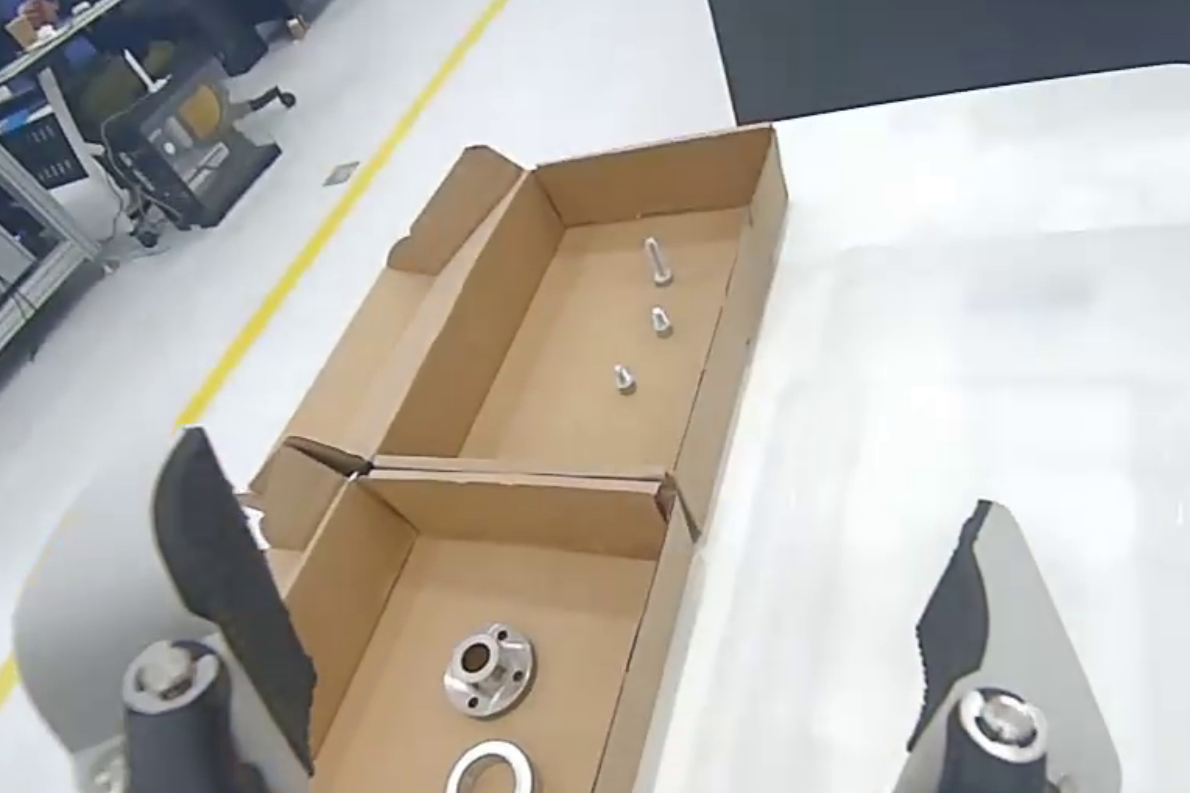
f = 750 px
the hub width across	4.9 centimeters
